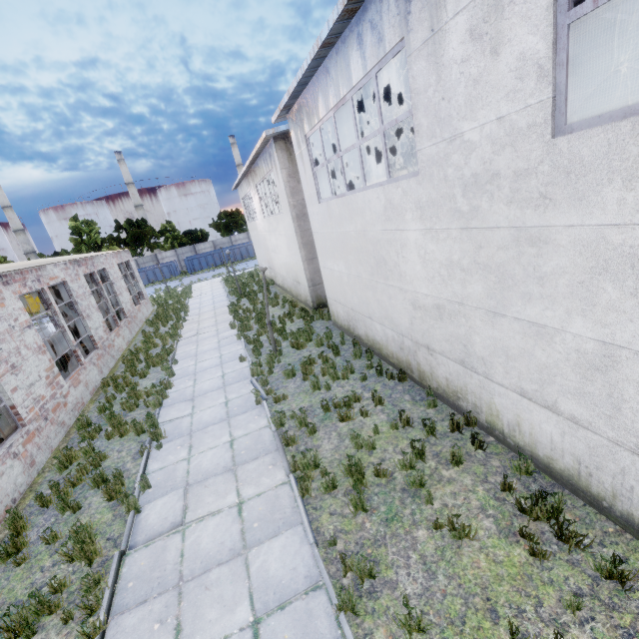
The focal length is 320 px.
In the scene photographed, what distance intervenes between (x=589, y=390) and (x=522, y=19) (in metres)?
4.38

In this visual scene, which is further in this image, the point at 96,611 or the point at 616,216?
the point at 96,611

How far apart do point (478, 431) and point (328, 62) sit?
28.9ft

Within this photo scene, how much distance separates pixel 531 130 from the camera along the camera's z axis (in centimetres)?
374

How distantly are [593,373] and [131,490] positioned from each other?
8.57m

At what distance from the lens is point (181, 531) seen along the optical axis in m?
5.66

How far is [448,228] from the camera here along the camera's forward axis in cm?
548

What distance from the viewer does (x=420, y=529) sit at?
15.6 feet

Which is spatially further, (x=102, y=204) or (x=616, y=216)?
(x=102, y=204)

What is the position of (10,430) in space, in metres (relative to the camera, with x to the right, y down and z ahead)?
(-8.05, 2.90, 8.32)

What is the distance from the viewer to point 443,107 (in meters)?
4.81

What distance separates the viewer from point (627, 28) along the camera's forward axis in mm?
11672

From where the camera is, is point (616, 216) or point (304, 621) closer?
point (616, 216)

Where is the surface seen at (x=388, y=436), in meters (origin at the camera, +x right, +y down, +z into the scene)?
(1.46, 2.47, 6.73)

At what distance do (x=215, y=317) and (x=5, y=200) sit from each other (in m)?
77.6

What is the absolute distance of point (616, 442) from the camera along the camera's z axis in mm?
3930

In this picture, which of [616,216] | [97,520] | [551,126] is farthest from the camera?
[97,520]

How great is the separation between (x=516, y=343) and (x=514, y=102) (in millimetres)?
3232

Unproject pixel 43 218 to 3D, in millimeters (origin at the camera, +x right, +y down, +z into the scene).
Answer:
(-59674, -21906, 69062)

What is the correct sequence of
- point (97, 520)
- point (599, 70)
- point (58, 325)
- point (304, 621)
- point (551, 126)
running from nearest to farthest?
point (551, 126) → point (304, 621) → point (97, 520) → point (58, 325) → point (599, 70)

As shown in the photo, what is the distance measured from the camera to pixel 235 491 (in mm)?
6238

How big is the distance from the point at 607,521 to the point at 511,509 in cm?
113

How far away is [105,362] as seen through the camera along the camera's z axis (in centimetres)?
1429
